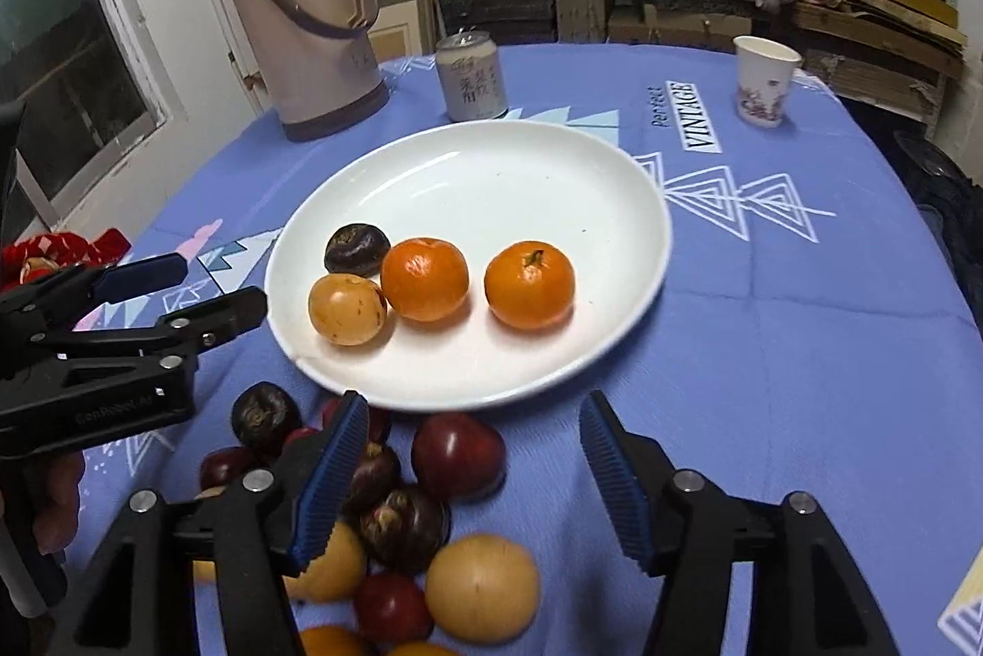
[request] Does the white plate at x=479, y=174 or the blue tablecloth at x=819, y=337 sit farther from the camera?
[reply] The white plate.
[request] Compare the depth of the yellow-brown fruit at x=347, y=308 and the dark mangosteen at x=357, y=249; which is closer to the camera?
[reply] The yellow-brown fruit is closer to the camera.
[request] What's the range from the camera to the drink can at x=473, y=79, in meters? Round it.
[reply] Looks like 0.37 m.
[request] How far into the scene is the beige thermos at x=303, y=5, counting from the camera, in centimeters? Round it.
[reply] That's 36 cm.
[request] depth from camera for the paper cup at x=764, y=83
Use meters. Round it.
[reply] About 0.29 m from the camera.
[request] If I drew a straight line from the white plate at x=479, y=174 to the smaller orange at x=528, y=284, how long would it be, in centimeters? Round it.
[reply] About 16 cm, straight-line.
